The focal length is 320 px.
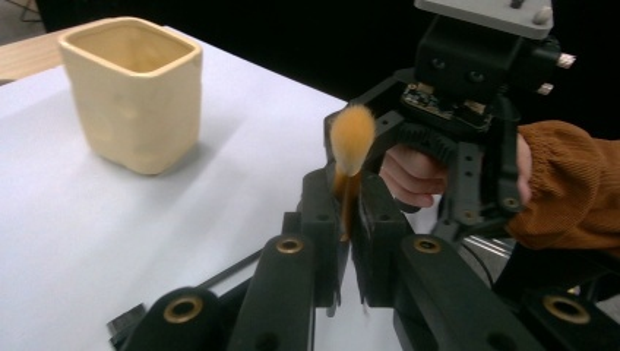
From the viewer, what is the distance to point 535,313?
0.05 meters

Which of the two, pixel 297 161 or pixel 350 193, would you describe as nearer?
pixel 350 193

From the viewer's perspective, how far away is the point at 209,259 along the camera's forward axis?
261 millimetres

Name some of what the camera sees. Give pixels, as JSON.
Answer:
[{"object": "brush", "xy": [348, 155]}]

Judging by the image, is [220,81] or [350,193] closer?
[350,193]

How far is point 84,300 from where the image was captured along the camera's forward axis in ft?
0.70

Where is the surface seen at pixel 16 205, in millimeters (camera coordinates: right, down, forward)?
(-232, 23, 248)

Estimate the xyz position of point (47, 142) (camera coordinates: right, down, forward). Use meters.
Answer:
(-0.249, -0.031, 0.298)

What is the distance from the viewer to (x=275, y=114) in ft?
1.41

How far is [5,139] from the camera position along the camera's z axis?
0.942 feet

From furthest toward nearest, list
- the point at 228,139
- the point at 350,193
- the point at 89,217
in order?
1. the point at 228,139
2. the point at 89,217
3. the point at 350,193

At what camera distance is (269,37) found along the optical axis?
1.00m

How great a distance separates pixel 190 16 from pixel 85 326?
3.730ft

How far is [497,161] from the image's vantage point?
15.8cm

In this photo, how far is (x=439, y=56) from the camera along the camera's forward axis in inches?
6.18

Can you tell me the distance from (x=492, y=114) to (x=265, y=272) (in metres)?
0.16

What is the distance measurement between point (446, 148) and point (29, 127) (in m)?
0.37

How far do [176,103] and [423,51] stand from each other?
19.9cm
